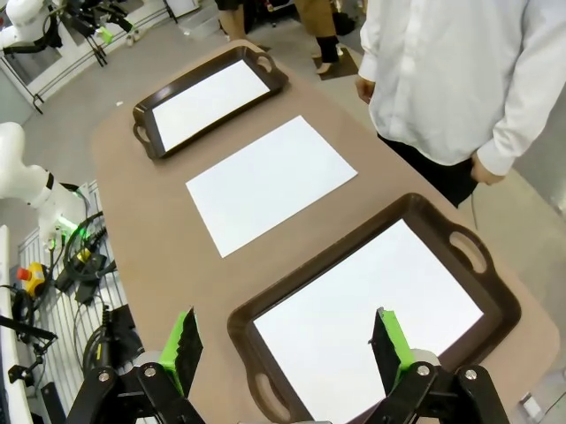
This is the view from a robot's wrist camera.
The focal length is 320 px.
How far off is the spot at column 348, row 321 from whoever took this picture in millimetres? 459
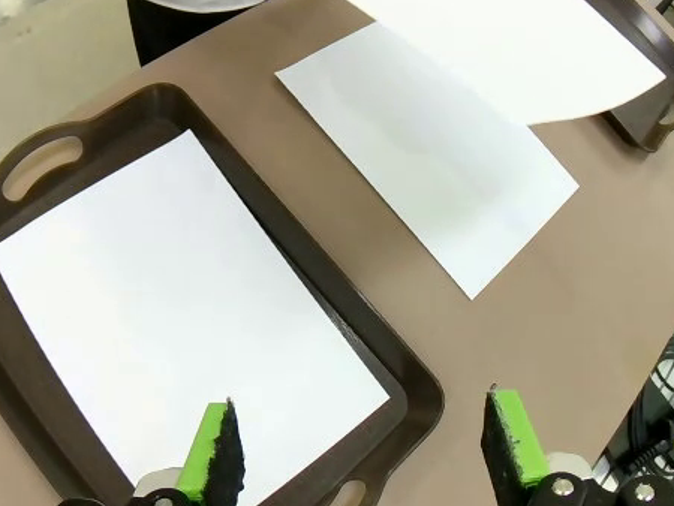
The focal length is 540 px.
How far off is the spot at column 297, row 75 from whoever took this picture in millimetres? 531
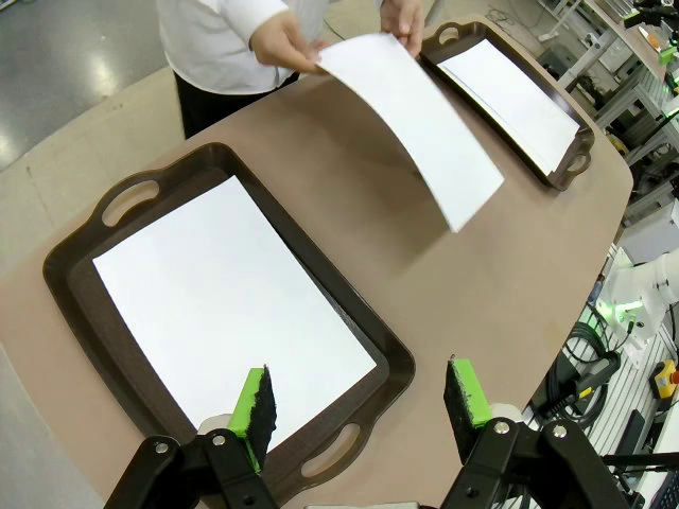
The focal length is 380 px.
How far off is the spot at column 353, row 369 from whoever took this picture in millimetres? 435
